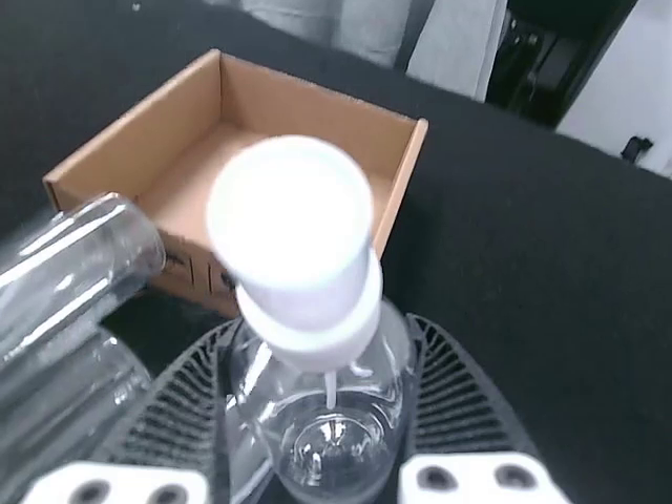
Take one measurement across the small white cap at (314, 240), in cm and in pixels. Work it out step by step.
True size ~ 2.3 cm
Endpoints: (226, 266), (371, 224)
Apparent size = sqrt((371 - 226)**2 + (266 - 224)**2) = 151 px
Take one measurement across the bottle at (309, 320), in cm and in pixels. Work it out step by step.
True size ~ 3.8 cm
Endpoints: (236, 332), (394, 308)
Apparent size = sqrt((394 - 236)**2 + (332 - 308)**2) = 160 px
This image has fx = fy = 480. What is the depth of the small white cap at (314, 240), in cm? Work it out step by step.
Depth = focal length * true size / apparent size = 480 * 2.3 / 151 = 7.3 cm
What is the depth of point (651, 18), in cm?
157.3
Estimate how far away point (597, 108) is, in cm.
184.3
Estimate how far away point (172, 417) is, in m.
0.093
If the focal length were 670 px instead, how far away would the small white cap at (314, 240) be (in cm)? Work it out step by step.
Depth = focal length * true size / apparent size = 670 * 2.3 / 151 = 10.2 cm
